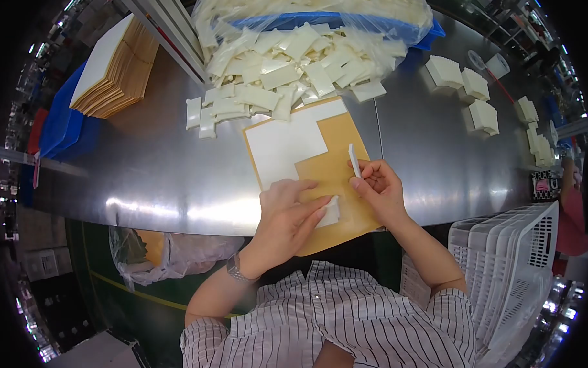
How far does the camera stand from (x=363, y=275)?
17.23 inches

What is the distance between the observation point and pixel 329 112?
37.6cm

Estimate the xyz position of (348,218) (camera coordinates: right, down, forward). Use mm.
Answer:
(102, 64, 359)

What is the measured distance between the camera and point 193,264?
854mm

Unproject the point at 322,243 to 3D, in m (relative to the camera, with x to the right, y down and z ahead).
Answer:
(0.053, 0.113, 0.365)

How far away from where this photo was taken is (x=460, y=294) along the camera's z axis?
21.7 centimetres

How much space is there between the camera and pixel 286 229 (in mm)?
276

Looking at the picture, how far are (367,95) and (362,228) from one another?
277 millimetres

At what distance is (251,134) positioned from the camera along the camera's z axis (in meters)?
0.38

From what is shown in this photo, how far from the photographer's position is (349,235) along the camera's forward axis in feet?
1.17

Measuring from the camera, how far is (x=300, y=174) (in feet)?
1.22

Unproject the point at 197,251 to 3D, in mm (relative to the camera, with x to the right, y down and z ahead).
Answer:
(-387, 269, 707)

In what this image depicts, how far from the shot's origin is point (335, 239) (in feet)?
1.18
